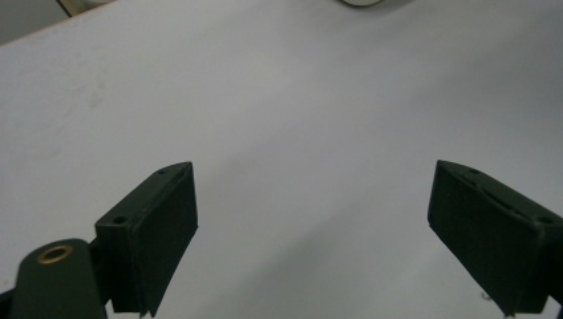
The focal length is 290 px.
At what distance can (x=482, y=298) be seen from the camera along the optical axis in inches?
4.97

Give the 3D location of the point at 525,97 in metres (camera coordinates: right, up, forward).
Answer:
(0.158, 0.040, 0.185)

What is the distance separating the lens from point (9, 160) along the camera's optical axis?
218mm

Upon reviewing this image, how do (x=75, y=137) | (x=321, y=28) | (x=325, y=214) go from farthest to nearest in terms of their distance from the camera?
(x=321, y=28) > (x=75, y=137) > (x=325, y=214)

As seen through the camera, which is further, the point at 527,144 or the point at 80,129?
the point at 80,129

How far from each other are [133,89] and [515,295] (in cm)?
27.2

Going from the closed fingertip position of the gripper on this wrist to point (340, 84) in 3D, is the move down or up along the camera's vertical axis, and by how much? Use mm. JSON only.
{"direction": "up", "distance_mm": 64}

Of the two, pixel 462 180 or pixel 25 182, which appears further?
pixel 25 182

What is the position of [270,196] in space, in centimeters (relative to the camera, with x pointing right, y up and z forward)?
(-0.7, -2.1, 17.0)

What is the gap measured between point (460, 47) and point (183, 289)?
0.833 ft

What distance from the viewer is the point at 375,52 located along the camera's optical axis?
0.759 feet

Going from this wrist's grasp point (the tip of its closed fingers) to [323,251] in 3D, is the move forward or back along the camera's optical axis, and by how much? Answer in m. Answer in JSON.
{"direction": "forward", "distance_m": 0.034}

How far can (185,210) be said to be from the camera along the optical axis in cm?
9.1

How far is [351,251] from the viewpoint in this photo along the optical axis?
0.145 meters

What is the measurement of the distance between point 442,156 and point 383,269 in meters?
0.078

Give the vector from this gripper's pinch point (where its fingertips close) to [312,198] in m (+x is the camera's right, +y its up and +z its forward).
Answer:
(0.008, -0.015, 0.052)

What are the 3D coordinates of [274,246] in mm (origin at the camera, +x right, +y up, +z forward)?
(-4, -46, 153)

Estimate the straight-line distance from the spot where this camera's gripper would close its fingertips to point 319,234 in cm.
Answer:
5.2

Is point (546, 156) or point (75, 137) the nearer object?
point (546, 156)

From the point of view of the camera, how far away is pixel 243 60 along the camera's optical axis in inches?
9.81

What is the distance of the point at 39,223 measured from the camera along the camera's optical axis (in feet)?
0.593

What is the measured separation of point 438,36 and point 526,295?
223mm

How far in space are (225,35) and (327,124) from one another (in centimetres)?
15.1

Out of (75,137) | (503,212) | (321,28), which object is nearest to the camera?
(503,212)

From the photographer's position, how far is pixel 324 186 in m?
0.169

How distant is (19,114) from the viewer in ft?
0.814

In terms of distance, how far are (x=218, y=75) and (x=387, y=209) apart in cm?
17.1
